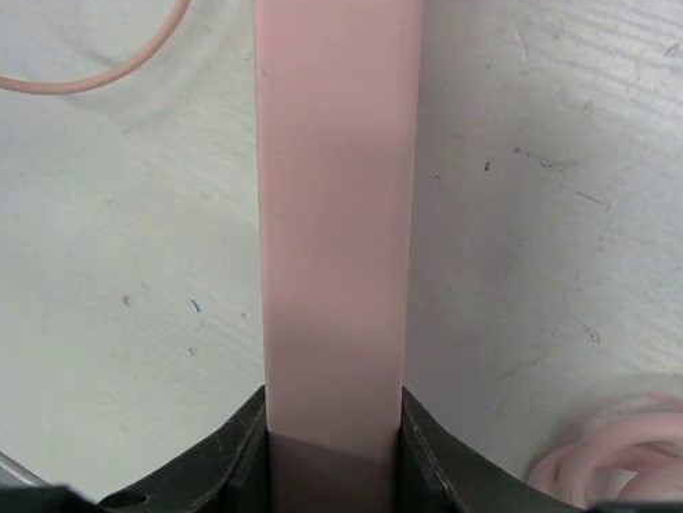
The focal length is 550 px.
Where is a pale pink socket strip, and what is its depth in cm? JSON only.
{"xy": [337, 53], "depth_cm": 9.2}
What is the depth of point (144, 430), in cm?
22.1
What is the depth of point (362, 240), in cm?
9.9
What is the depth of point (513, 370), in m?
0.157
